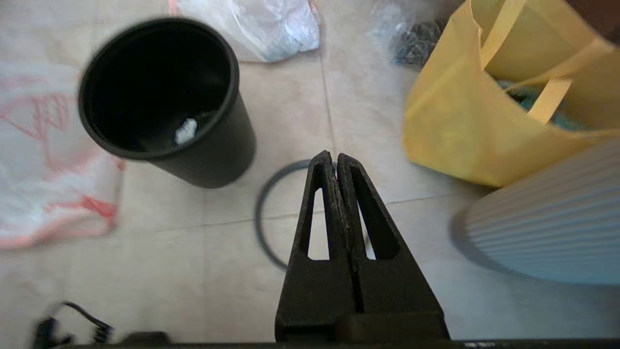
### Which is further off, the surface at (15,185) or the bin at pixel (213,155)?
That would be the surface at (15,185).

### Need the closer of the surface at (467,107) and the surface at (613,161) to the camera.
Should be the surface at (613,161).

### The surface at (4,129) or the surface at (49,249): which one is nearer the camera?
The surface at (4,129) is closer to the camera.

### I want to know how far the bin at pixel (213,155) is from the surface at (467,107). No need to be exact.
Around 44 centimeters, point to point.

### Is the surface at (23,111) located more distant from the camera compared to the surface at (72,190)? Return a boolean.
False

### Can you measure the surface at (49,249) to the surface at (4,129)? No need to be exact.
My estimate is 28 centimeters.

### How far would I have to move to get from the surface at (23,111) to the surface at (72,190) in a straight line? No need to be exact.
Just about 18 centimeters.

